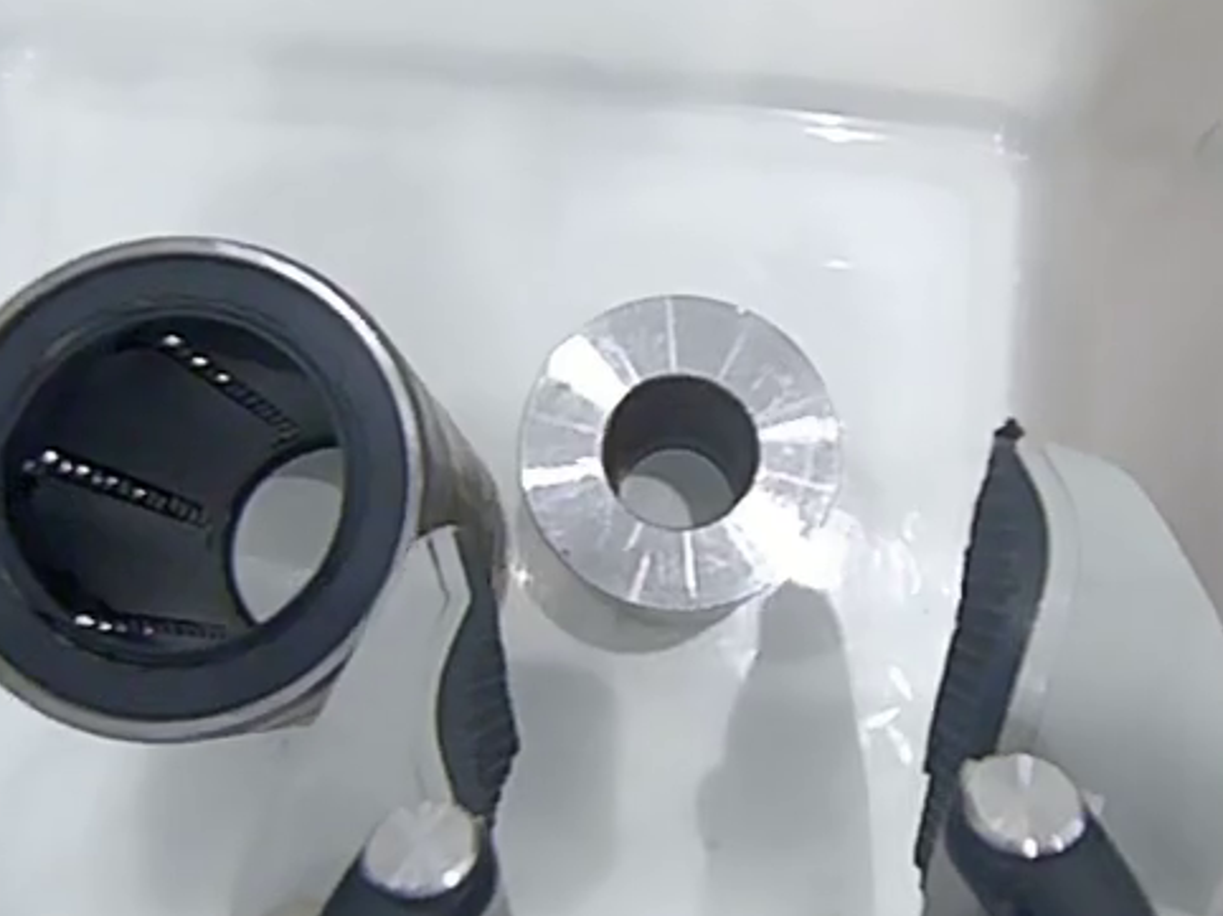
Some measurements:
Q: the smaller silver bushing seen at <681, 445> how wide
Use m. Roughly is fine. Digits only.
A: 0.04
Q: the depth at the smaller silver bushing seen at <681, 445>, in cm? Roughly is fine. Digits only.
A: 16
